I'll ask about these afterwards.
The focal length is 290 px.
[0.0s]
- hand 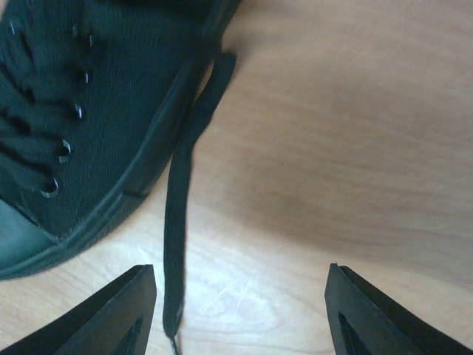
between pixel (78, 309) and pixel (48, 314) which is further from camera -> pixel (48, 314)
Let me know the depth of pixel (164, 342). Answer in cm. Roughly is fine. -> around 16 cm
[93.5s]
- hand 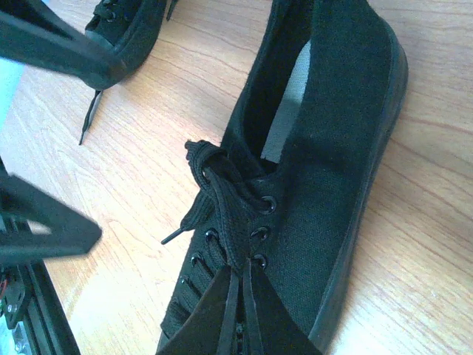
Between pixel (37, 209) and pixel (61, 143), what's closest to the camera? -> pixel (37, 209)
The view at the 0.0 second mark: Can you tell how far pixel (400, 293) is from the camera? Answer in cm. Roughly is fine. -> around 14 cm
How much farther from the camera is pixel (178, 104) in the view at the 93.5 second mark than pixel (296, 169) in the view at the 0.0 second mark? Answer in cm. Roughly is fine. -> 12 cm
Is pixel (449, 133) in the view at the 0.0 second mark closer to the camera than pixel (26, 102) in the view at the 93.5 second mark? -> yes
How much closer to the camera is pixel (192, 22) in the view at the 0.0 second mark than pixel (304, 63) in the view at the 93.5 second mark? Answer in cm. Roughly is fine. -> 2 cm
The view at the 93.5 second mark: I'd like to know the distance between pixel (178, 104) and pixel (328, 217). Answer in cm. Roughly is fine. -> around 18 cm
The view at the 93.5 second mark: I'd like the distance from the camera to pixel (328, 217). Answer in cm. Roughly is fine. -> around 13 cm
